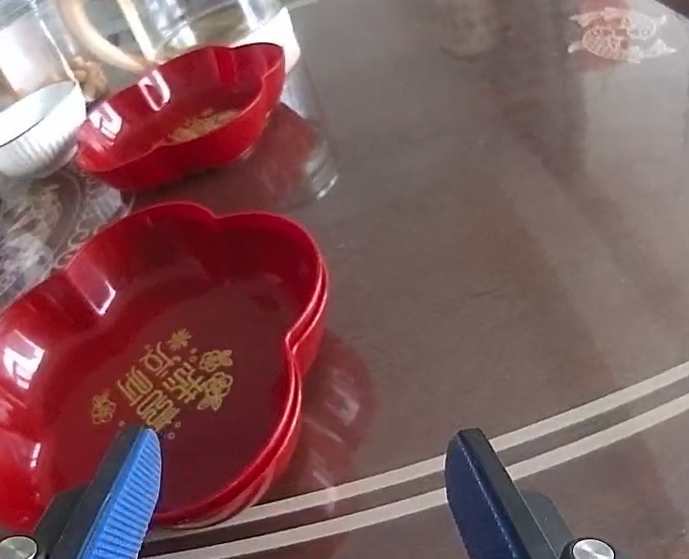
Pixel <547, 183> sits 29.8 cm from the camera.
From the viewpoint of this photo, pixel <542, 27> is 43.0 cm away.
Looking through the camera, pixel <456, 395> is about 22.7 cm away.
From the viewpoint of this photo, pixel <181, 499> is 20.6 cm away.
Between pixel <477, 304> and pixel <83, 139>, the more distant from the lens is pixel <83, 139>.
